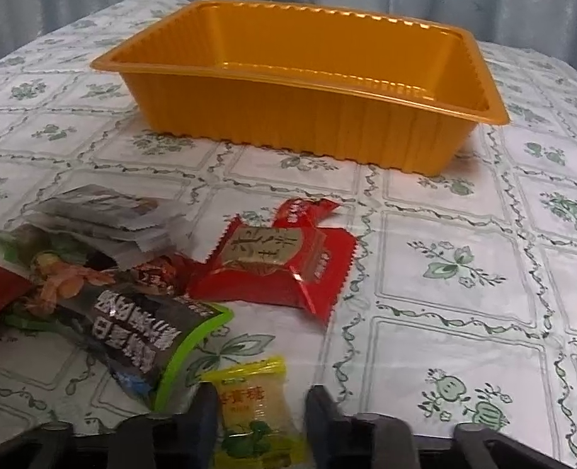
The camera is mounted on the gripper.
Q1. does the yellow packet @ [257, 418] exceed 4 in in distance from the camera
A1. Yes

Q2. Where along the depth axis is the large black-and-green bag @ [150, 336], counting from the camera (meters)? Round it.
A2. ~0.15 m

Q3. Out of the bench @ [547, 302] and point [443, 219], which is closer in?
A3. The bench @ [547, 302]

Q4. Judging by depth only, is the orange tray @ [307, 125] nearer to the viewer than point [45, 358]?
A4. No

